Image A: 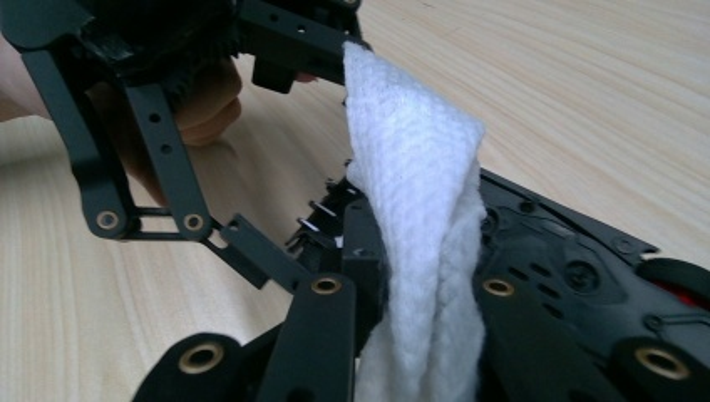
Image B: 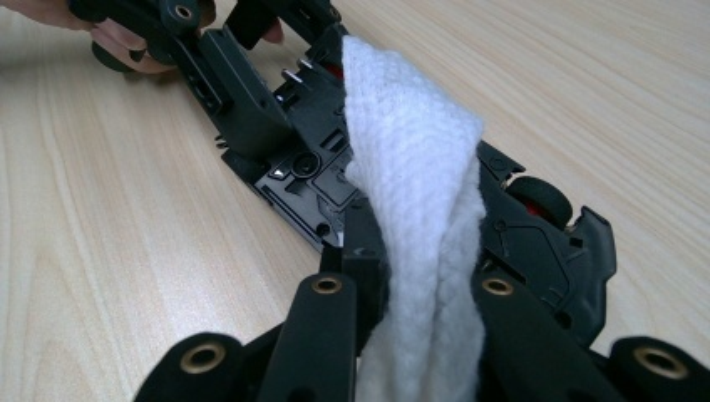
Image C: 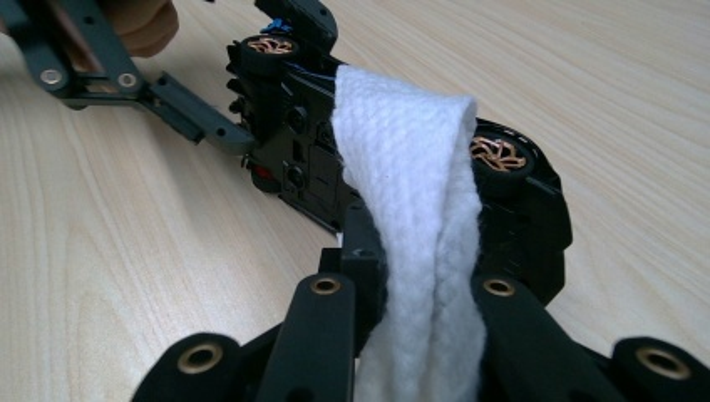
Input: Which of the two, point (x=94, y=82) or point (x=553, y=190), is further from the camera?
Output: Point (x=94, y=82).
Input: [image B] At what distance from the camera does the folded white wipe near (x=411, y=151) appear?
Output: 8.4 centimetres.
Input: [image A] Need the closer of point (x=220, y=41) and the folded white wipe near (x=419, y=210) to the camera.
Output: The folded white wipe near (x=419, y=210).
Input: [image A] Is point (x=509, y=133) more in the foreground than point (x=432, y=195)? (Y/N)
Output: N.
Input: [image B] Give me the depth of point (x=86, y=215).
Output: 15.6 centimetres.
